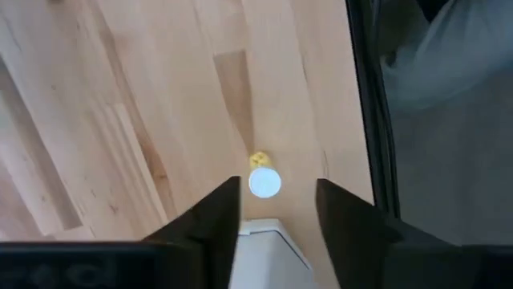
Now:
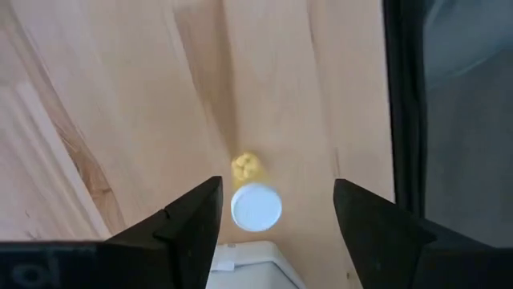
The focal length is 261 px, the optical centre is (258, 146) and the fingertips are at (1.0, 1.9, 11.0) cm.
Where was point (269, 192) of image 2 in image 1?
[275, 176]
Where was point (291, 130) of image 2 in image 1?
[291, 136]
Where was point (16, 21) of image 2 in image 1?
[120, 65]
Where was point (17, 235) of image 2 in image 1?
[104, 207]
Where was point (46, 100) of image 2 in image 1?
[131, 114]
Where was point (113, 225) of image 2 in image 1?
[165, 202]
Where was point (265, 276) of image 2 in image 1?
[271, 240]
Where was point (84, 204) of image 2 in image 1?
[148, 185]
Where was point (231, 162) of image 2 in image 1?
[249, 157]
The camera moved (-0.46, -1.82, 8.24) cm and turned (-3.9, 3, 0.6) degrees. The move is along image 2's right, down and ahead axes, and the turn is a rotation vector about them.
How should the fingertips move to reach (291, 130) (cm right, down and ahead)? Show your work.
Match in image 1: (291, 136)
Lens distortion: small
Without the rotation = (291, 136) rotated by (3.9, -3, -0.6) degrees = (277, 118)
Shift in x = 277 - 291 = -14 px
Pixels from centre = 277 - 258 = 19 px
Depth = (focal length · move right - pixels from centre · move ahead) / shift = (261 · (-0.46) - 19 · 8.24) / (-14) = (-120.06 - 156.56) / (-14) = -276.62 / (-14) = 19.8 cm
Right of the camera = (x - centre x) · depth / focal length = (291 - 258) · 19.8 / 261 = 2.5 cm
Down from the camera = (y - centre y) · depth / focal length = (130 - 146) · 19.8 / 261 = -1.2 cm
Offset = (right, down, depth) - fingertips = (2.5, -1.2, 19.8) - (1.0, 1.9, 11.0) = (1.5, -3.1, 8.8) cm
If I closed now, would that point be between the fingertips? no
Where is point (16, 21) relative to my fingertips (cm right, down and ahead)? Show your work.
Match in image 1: (120, 65)
Lens distortion: small
Without the rotation = (120, 65) rotated by (3.9, -3, -0.6) degrees = (97, 44)
Shift in x = 97 - 16 = 81 px
Pixels from centre = 97 - 258 = -161 px
Depth = (focal length · move right - pixels from centre · move ahead) / shift = (261 · (-0.46) - (-161) · 8.24) / 81 = (-120.06 - (-1326.64)) / 81 = 1206.58 / 81 = 14.9 cm
Right of the camera ≈ -14.0 cm
Down from the camera ≈ -7.2 cm
Offset = (right, down, depth) - fingertips = (-14.0, -7.2, 14.9) - (1.0, 1.9, 11.0) = (-15.0, -9.1, 3.9) cm
If I closed now, would that point be between the fingertips? no
